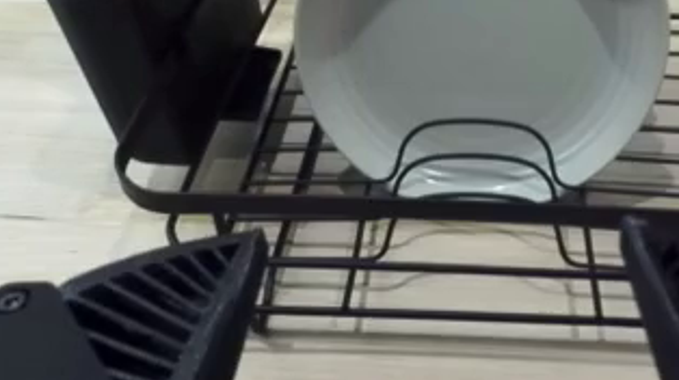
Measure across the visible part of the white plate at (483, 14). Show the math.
Real span ~ 17.3 cm
Edges: (297, 17), (666, 30)
Span in the image = sqrt((666 - 297)**2 + (30 - 17)**2) = 369 px
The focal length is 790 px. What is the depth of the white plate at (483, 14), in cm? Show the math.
Depth = focal length * real span / span in the image = 790 * 17.3 / 369 = 37.0 cm
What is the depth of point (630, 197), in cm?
42.7
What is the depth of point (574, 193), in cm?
41.1
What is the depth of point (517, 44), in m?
0.388
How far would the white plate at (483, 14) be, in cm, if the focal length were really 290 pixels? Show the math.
Depth = focal length * real span / span in the image = 290 * 17.3 / 369 = 13.6 cm
